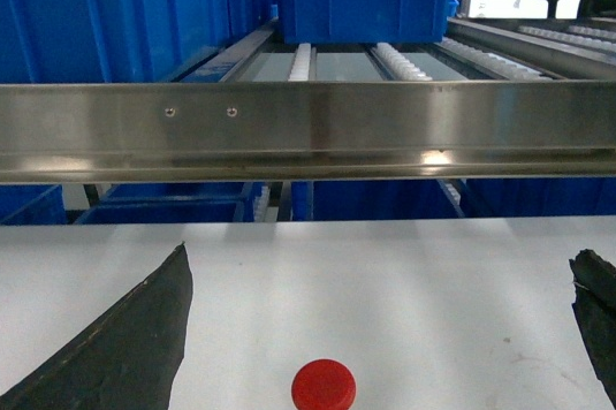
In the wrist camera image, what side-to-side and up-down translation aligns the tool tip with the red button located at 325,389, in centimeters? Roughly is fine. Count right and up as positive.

[-2, -18]

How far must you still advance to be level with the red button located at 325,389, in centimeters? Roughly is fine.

9

